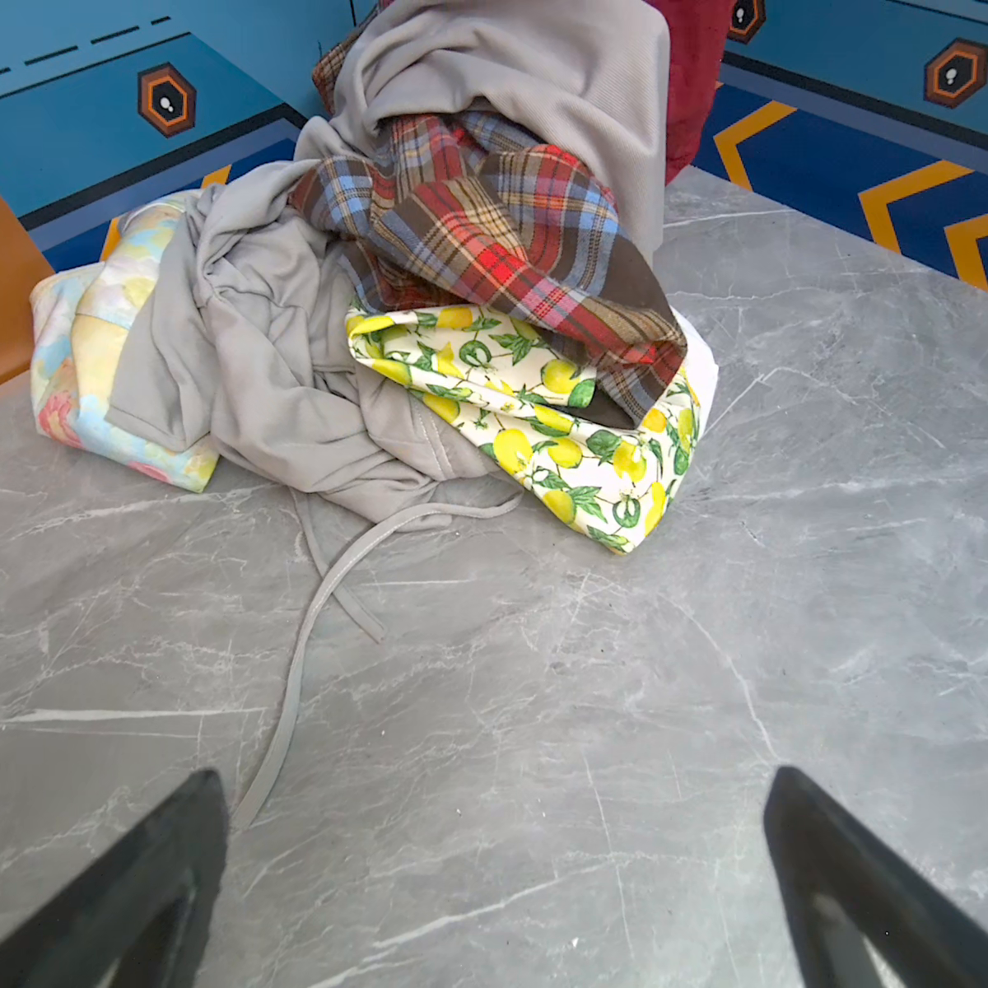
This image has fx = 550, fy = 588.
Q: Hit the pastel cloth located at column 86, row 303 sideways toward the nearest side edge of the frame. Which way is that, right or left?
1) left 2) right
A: 1
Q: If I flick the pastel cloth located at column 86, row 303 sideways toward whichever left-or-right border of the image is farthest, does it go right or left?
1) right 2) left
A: 1
